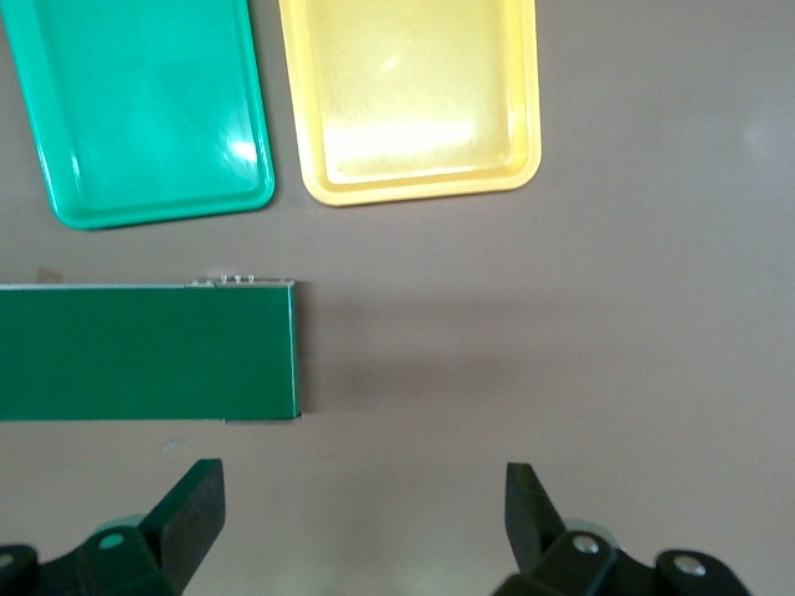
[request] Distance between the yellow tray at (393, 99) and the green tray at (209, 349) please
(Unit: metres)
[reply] 0.342 meters
